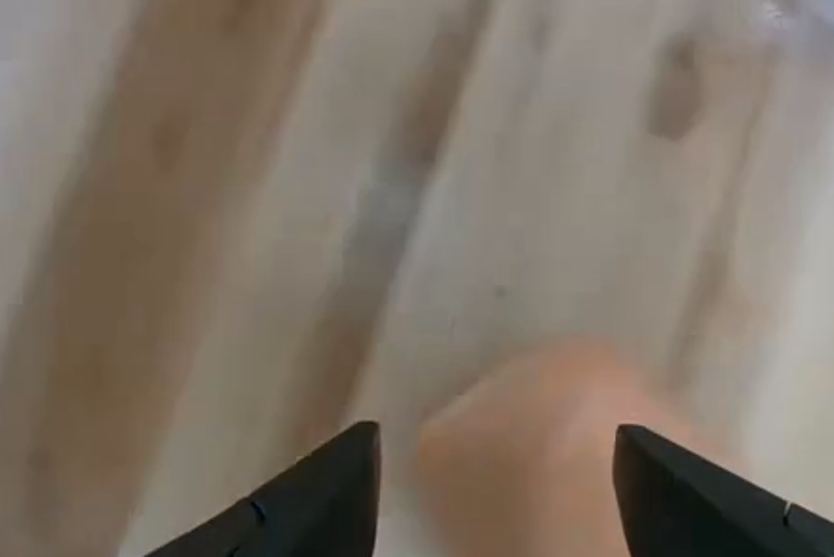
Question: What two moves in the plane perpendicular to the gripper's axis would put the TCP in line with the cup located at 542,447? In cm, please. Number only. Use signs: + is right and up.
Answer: [+1.6, -3.5]

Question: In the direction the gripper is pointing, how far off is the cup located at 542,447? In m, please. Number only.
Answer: 0.065

